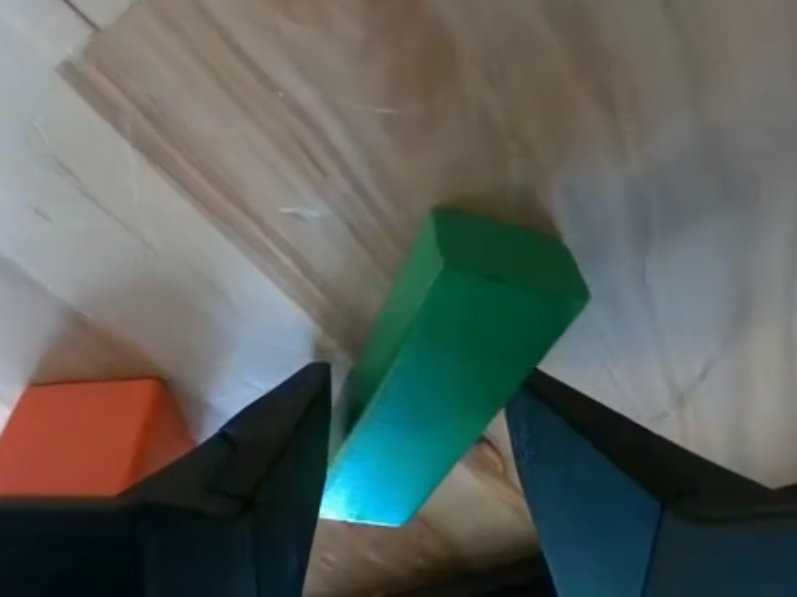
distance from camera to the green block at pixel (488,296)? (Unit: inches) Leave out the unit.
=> 3.1
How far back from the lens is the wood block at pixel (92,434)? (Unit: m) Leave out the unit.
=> 0.101
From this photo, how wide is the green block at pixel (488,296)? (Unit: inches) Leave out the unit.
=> 1.0
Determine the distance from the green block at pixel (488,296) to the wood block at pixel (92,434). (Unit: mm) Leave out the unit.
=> 76
